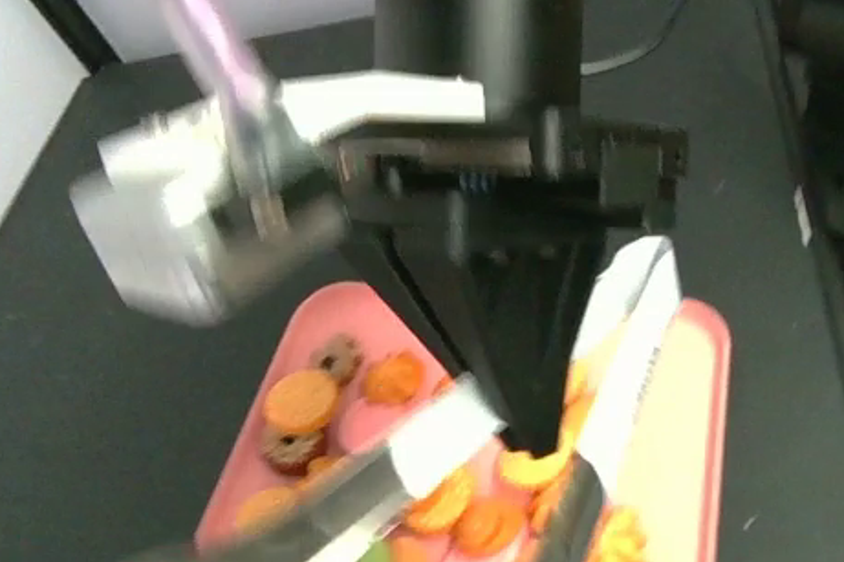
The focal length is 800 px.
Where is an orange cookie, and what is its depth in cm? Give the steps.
Position in the image: (301, 398)
Edge pixels: (264, 402), (337, 402)
Apparent size = 337 - 264 = 73 px
True size ≈ 4.9 cm
Distance = focal length · true size / apparent size = 800 · 4.9 / 73 = 53.7 cm
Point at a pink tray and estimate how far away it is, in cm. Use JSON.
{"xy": [667, 478], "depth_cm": 45.0}
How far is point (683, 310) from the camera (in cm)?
50.9
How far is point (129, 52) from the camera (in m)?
0.93
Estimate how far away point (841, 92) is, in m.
0.52
